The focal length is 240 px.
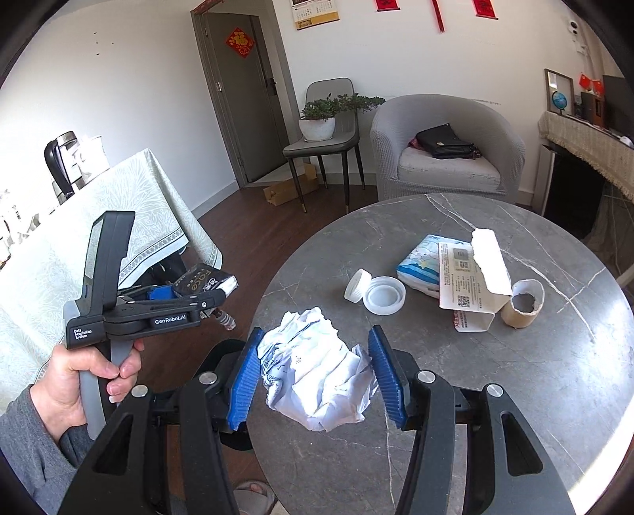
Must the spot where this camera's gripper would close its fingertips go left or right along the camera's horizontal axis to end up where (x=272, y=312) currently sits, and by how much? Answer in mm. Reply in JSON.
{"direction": "left", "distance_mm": 45}

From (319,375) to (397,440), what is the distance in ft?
0.304

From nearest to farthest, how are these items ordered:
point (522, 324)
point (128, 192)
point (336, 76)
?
1. point (522, 324)
2. point (128, 192)
3. point (336, 76)

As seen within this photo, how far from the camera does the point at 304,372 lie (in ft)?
0.309

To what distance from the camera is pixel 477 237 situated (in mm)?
174

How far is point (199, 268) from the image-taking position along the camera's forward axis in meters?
0.276

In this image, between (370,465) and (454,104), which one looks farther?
(454,104)

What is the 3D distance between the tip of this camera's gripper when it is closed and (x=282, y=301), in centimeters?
12.3

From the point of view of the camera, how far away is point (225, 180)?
2.145 metres

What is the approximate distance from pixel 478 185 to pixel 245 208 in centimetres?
161.1

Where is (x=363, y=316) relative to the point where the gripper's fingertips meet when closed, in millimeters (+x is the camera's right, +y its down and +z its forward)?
(41, 8, 83)

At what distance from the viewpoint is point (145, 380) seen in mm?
748

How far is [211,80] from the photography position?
5.254ft

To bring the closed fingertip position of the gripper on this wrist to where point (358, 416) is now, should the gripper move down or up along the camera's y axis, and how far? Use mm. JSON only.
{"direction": "down", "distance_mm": 27}

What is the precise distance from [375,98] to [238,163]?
59.73 inches

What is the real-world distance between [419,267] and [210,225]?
1.831m

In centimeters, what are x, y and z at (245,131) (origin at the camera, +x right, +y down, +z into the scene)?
(-72.4, -137.0, 211.9)

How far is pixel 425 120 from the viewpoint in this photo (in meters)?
1.114

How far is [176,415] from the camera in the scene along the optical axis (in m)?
0.059

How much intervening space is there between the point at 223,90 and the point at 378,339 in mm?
2537

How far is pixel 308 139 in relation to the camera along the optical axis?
1358 mm

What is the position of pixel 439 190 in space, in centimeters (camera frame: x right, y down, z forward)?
(53.0, -33.1, 91.9)

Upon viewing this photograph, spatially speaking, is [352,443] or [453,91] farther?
[453,91]

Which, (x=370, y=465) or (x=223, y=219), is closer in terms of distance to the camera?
(x=370, y=465)

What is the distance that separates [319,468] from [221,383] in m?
0.108

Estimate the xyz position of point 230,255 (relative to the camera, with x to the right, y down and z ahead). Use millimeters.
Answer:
(-496, -67, 1342)

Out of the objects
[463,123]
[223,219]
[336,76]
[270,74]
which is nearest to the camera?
[463,123]
